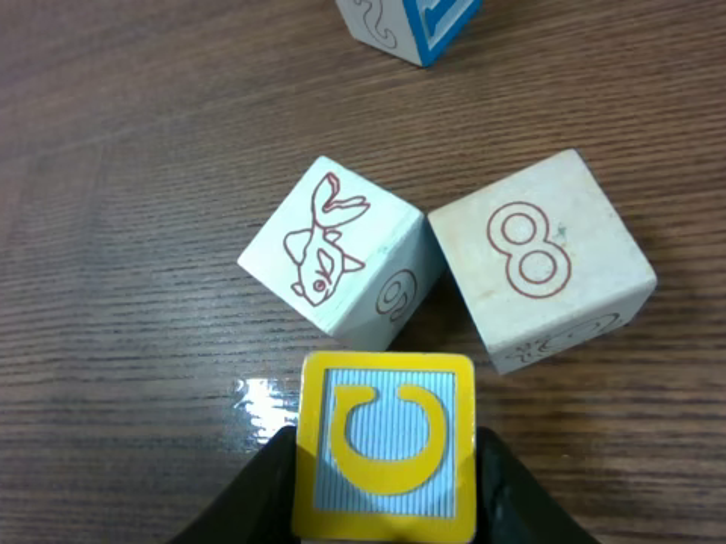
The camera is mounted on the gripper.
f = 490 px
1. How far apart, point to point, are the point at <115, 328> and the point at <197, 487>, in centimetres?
5.6 cm
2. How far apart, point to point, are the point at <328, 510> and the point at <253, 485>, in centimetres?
1.6 cm
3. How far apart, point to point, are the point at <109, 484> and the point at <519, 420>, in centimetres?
10.7 cm
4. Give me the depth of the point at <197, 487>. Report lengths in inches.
4.8 in
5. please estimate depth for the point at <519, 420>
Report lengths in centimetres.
10.3 cm
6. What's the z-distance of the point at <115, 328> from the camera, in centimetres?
15.0 cm
